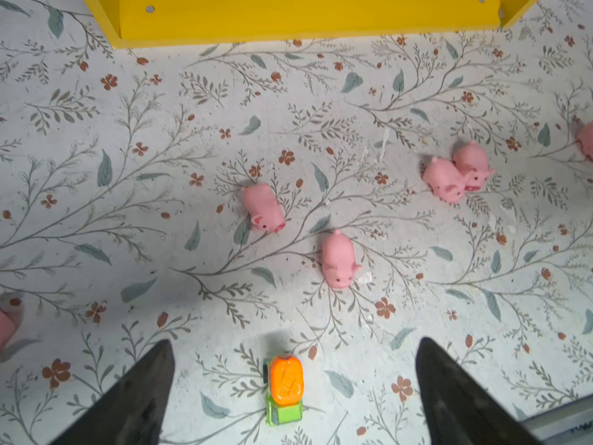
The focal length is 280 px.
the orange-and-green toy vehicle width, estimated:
27mm.
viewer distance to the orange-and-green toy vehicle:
211mm.
